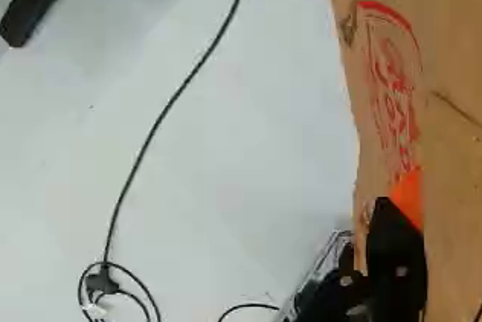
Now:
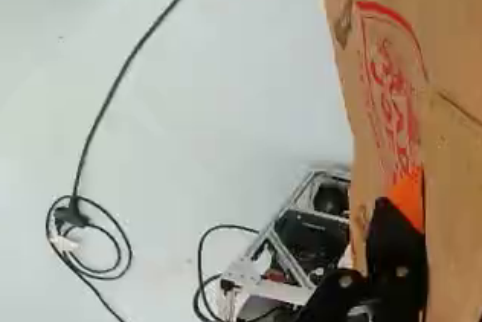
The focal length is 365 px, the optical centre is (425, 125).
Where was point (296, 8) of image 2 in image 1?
[314, 65]
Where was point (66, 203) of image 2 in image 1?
[97, 270]
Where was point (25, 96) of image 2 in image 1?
[58, 167]
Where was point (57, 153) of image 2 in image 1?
[88, 221]
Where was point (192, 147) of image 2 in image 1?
[217, 209]
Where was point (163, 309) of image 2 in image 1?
out of view
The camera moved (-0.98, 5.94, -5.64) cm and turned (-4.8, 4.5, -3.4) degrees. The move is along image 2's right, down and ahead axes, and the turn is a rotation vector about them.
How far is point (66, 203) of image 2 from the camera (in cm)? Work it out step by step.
Same point in image 1: (97, 270)
Lens distortion: too large to triangulate
Depth ≈ 121.5 cm
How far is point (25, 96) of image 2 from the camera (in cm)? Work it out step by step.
Same point in image 1: (58, 167)
Lens distortion: too large to triangulate
Depth ≈ 111.4 cm
